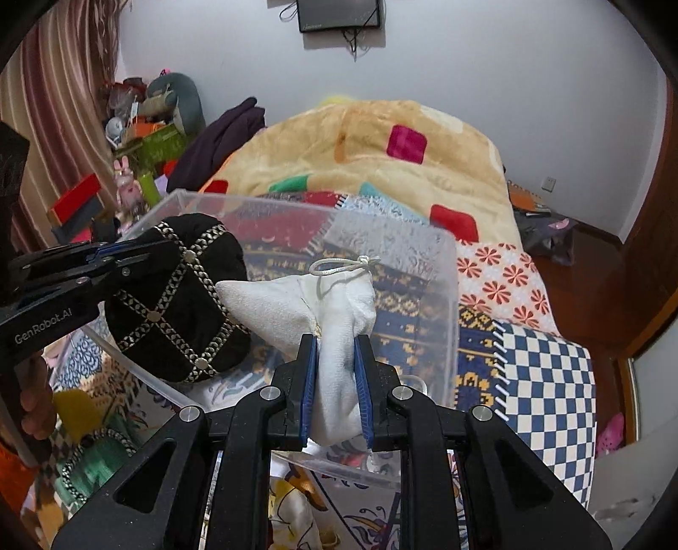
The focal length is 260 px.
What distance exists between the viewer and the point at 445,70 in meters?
0.878

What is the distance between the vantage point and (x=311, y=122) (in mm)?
568

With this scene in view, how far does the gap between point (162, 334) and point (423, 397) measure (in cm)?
14.0

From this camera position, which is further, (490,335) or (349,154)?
(349,154)

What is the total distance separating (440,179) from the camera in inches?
18.76

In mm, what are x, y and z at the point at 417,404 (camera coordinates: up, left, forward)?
(-37, -25, 68)

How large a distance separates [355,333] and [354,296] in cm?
2.1

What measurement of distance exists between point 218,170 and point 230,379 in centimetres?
63.3

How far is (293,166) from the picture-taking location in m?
0.559

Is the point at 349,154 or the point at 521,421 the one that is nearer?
the point at 521,421

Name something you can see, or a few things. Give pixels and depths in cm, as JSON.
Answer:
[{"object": "patchwork cover", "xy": [547, 372], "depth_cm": 16.2}, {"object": "black pouch", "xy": [178, 296], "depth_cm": 13.7}]

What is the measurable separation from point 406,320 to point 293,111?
1488mm

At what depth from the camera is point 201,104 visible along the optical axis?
1293 millimetres

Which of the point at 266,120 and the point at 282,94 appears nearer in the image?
the point at 282,94

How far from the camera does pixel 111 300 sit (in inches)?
4.07

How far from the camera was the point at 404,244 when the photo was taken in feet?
0.650

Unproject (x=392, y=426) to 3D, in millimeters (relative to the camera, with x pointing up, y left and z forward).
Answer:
(-42, -17, 65)

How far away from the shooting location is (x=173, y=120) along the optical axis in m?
1.209
